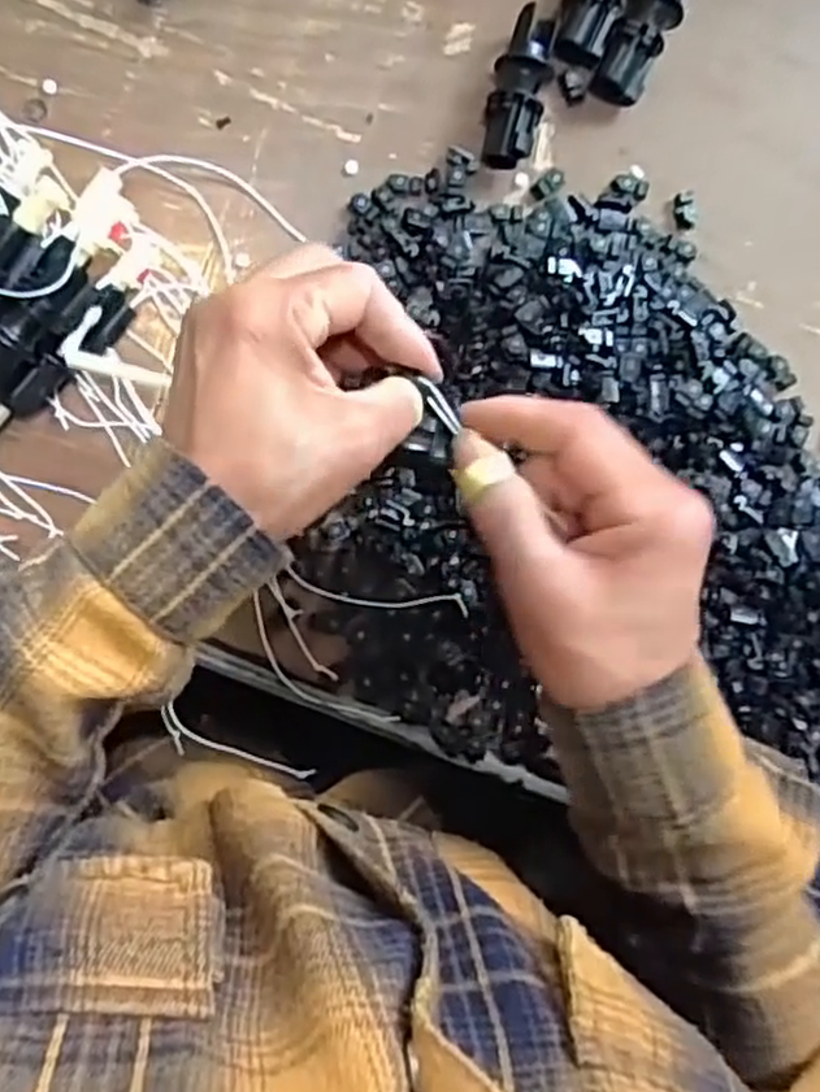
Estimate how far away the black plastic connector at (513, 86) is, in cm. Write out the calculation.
Edge pixels: (534, 2), (495, 170)
Real size ≈ 7.4 cm
Apparent size = √((534 - 495)² + (170 - 2)²) = 172 px
Focal length ≈ 900 px
Distance = focal length × real size / apparent size = 900 × 7.4 / 172 = 38.7 cm
